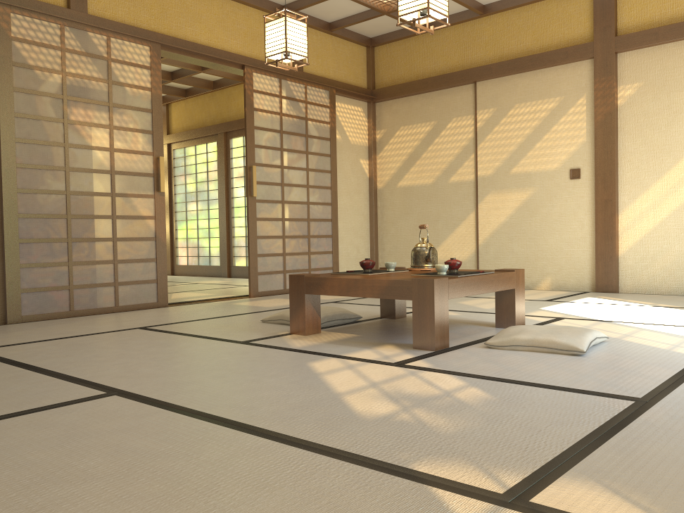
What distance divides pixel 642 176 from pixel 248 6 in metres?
4.10

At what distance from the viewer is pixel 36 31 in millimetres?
4573

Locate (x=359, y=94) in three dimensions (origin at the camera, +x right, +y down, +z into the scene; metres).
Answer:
(0.20, -1.92, 7.40)

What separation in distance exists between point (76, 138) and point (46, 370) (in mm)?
2610

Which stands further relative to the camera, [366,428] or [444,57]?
[444,57]

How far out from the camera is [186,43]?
18.3ft

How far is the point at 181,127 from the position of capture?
1033cm

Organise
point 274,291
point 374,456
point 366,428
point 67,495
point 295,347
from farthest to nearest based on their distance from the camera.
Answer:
point 274,291, point 295,347, point 366,428, point 374,456, point 67,495

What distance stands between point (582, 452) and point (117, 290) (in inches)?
167

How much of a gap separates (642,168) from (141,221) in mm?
4471

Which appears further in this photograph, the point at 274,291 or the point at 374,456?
the point at 274,291

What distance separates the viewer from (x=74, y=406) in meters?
2.12

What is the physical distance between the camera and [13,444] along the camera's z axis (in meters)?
1.72

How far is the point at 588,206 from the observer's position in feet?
19.8

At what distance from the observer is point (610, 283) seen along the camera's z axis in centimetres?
584

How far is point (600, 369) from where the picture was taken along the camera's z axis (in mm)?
2527

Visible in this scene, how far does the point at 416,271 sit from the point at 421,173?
358cm

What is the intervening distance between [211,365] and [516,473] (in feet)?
5.43

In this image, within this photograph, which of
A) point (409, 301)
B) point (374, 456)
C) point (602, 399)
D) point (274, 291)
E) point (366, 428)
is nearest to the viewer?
point (374, 456)

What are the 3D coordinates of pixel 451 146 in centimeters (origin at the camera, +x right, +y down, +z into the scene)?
(123, -123, 703)

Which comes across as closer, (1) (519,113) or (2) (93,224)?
(2) (93,224)

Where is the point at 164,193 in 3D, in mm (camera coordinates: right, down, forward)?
(-1532, -540, 5377)

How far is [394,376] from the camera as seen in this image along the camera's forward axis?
8.16 feet
